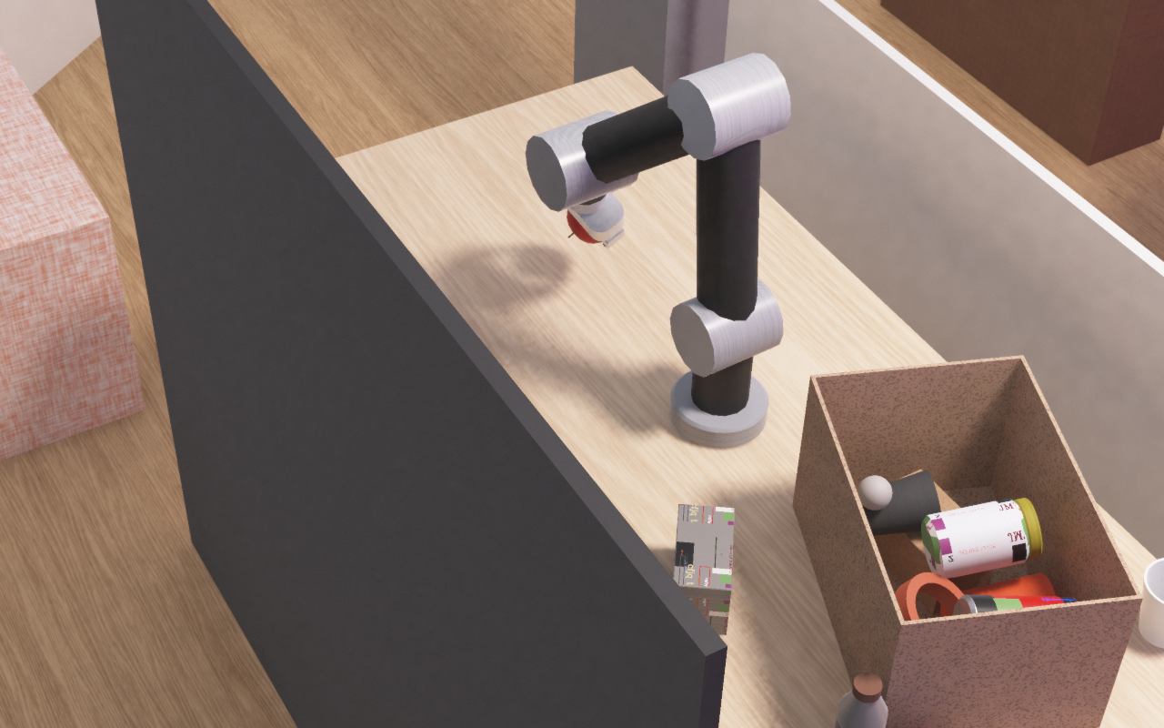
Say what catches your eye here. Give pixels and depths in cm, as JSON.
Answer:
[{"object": "ball", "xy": [875, 492], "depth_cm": 213.4}]

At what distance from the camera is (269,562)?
270.9 centimetres

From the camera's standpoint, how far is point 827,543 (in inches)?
85.78

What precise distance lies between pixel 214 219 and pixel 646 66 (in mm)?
1212

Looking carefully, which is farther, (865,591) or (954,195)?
(954,195)

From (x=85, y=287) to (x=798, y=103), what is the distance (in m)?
1.250

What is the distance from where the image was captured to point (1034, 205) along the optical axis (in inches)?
101.34

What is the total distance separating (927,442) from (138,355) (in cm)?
180.1

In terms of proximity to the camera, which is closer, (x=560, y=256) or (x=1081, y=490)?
(x=1081, y=490)

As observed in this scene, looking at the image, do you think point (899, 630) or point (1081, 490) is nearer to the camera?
point (899, 630)

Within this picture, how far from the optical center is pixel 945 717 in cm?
203.4

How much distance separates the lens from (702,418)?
7.872 ft

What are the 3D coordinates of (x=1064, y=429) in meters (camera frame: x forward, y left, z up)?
(2.682, -0.690, -0.093)

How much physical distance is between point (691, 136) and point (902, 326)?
58.2 cm

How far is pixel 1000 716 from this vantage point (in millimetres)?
2049

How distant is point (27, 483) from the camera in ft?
10.872

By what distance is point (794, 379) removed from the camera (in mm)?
2509

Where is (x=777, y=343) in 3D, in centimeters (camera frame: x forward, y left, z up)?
(235.2, -24.5, 2.6)
